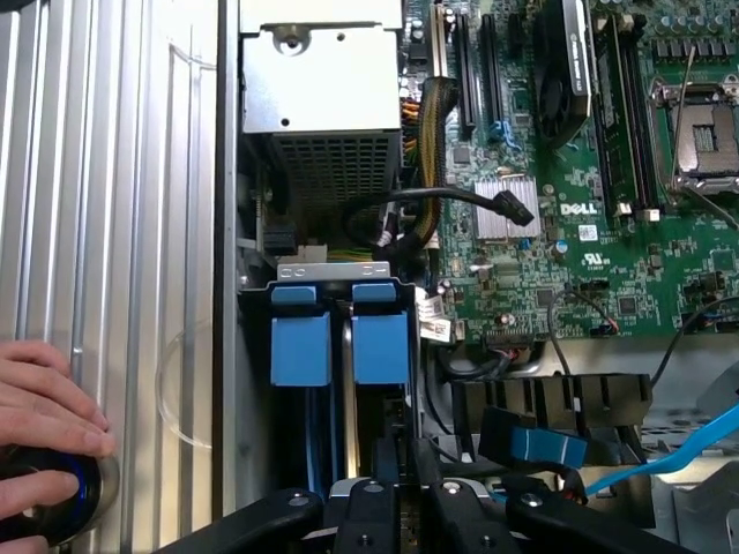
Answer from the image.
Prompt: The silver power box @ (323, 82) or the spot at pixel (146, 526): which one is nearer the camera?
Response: The silver power box @ (323, 82)

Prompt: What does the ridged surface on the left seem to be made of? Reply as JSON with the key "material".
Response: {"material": "metal"}

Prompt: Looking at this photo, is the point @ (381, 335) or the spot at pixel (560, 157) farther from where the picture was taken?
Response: The spot at pixel (560, 157)

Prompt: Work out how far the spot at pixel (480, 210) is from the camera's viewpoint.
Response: ~12.6 inches

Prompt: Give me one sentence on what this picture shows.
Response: A gripper reaches into an opened Dell computer with its green motherboard, cables and blue drive-bay parts exposed, while a hand rests on a round dark object at the left.

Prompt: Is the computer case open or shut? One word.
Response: Open

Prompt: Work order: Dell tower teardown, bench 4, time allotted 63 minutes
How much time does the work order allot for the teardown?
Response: 63 minutes

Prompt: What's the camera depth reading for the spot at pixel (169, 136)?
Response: ~14.1 inches

